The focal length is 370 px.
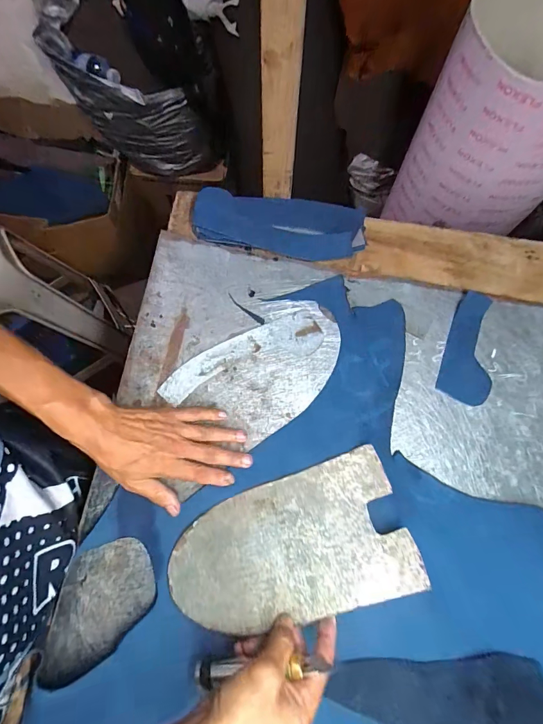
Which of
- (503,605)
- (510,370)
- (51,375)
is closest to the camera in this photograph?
(51,375)

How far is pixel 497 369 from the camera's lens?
46.7 centimetres

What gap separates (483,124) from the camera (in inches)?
23.53

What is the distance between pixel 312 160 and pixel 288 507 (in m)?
1.304

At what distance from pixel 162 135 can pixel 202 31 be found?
281 millimetres

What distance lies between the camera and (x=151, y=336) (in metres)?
0.465

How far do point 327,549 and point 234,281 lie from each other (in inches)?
13.25

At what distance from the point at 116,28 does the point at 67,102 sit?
343 mm

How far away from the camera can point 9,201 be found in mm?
1371

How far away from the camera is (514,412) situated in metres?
0.453

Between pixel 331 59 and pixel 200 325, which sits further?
pixel 331 59

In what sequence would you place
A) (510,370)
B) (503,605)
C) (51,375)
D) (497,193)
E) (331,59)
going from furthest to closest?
(331,59) → (497,193) → (510,370) → (503,605) → (51,375)

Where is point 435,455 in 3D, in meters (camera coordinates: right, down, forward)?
(0.196, 0.112, 0.441)

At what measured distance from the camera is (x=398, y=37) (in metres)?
0.893

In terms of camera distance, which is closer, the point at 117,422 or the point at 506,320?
the point at 117,422

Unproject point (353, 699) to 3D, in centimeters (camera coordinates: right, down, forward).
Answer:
(8.3, 34.1, 37.2)

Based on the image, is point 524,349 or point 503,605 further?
point 524,349

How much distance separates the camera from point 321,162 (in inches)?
53.08

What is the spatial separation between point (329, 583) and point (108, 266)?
4.676ft

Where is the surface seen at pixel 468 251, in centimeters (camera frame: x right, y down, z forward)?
(27.1, -15.2, 50.5)

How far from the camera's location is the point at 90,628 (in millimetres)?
386

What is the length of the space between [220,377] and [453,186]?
0.626 metres

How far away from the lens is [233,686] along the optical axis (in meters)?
0.297
